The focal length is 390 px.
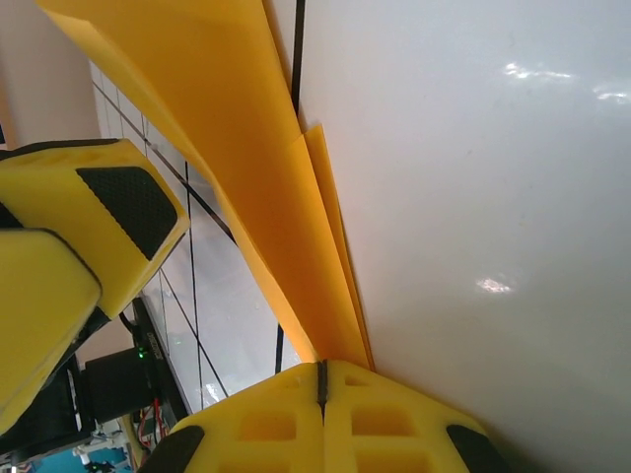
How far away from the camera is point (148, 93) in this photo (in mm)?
90

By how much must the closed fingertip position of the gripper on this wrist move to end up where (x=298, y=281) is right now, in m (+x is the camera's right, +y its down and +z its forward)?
(-0.006, -0.024, 0.003)

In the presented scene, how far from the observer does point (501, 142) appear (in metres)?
0.05

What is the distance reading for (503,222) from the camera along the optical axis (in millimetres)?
55

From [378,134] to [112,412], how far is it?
1.301ft

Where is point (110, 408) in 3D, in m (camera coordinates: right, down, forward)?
(-0.191, 0.157, 0.361)

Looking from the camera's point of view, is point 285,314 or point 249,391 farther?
point 285,314

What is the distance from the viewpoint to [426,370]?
0.245 feet

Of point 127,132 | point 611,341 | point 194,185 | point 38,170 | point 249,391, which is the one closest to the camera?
point 611,341

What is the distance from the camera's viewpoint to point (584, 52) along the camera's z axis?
0.04 metres

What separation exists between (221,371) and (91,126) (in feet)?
1.57

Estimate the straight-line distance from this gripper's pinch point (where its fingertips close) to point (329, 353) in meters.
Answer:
0.007

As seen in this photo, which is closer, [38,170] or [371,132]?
[371,132]

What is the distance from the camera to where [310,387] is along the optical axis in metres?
0.08

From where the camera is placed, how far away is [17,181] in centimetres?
10.3

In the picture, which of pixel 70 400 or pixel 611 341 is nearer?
pixel 611 341

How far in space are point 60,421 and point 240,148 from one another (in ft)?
1.16

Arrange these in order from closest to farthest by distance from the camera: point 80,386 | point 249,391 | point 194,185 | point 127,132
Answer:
1. point 249,391
2. point 194,185
3. point 127,132
4. point 80,386

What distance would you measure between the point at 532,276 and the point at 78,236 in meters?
0.11

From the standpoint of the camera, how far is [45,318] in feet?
0.22

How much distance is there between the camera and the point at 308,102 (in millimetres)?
92

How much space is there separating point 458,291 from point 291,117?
0.06m

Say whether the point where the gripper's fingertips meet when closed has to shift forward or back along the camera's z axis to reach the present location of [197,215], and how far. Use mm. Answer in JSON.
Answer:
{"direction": "forward", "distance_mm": 97}

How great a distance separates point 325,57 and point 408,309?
0.181ft

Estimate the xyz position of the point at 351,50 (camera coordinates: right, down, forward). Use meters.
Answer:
(0.007, -0.037, 0.075)

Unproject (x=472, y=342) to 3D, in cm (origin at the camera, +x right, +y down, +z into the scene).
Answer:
(2.6, 1.7, 6.4)

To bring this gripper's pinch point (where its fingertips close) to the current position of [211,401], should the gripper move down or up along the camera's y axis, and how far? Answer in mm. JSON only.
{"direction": "down", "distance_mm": 67}
